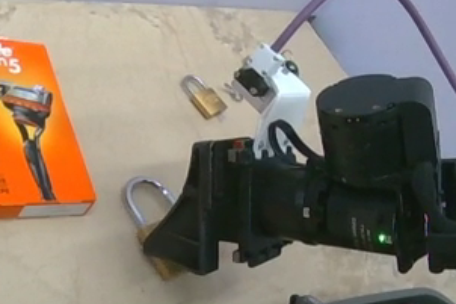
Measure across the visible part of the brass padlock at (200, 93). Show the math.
Actual size ≈ 6.2 cm
Edges: (185, 76), (218, 114)
Size in the image = √((218 - 185)² + (114 - 76)²) = 50 px
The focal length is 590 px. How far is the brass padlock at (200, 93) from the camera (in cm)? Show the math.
Distance from the camera = focal length · actual size / size in the image = 590 · 6.2 / 50 = 73.2 cm
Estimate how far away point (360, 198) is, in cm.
38.3
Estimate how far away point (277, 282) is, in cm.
59.1
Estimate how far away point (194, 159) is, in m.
0.44
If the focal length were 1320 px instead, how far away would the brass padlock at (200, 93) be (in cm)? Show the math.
Distance from the camera = focal length · actual size / size in the image = 1320 · 6.2 / 50 = 163.7 cm
